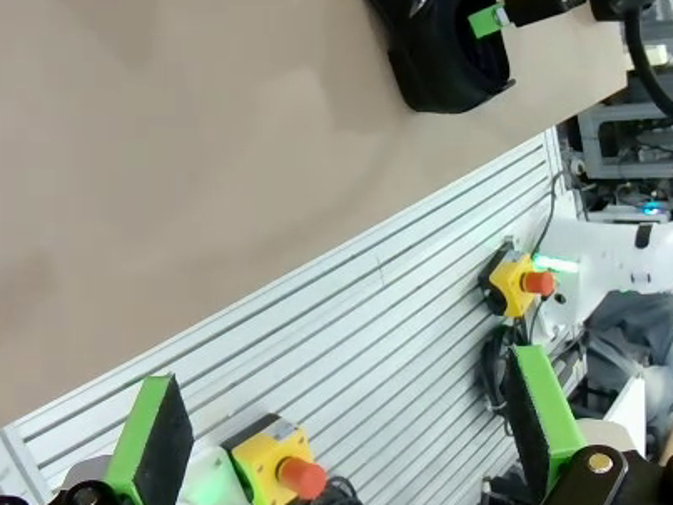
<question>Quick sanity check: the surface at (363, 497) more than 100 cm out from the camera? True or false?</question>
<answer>False</answer>
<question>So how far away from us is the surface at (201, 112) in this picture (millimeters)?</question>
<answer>428 mm</answer>
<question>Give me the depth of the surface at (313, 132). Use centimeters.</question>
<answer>50 cm</answer>
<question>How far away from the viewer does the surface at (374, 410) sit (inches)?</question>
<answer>31 in</answer>
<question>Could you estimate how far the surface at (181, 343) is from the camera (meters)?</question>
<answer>0.59 m</answer>
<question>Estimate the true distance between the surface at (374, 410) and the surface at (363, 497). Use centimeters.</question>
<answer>13 cm</answer>
